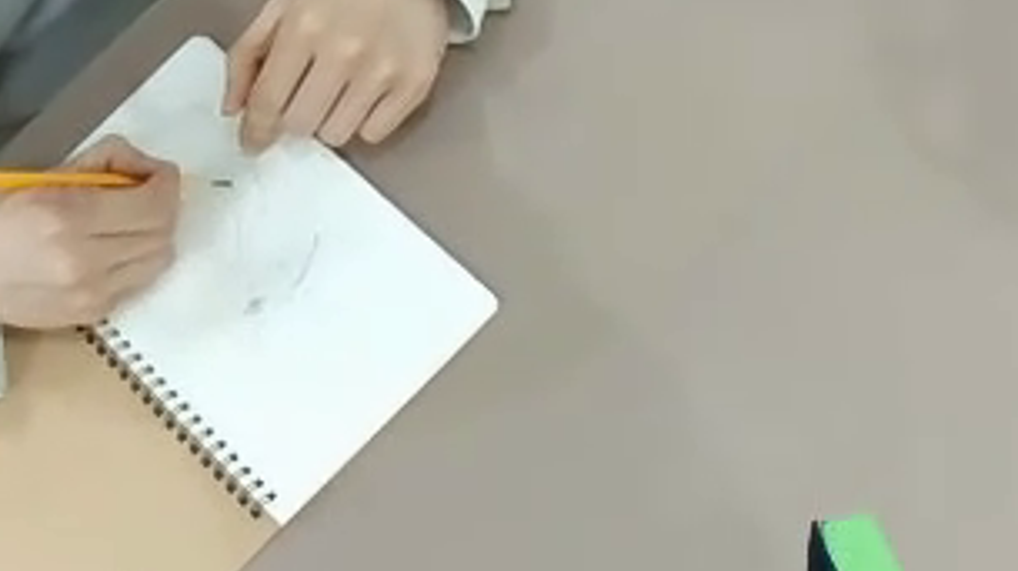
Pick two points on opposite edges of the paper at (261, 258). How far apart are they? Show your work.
Actual span ≈ 13.2 cm
Endpoints: (154, 366), (352, 168)
Span in pixels = sqrt((352 - 154)^2 + (366 - 168)^2) = 280 px
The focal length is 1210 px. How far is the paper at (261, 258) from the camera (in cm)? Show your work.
Distance from the camera = focal length * actual span / span in pixels = 1210 * 13.2 / 280 = 57.0 cm
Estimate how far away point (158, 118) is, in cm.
59.5
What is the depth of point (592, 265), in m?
0.546
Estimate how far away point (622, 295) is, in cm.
54.0
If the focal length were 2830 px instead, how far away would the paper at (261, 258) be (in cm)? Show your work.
Distance from the camera = focal length * actual span / span in pixels = 2830 * 13.2 / 280 = 133.4 cm
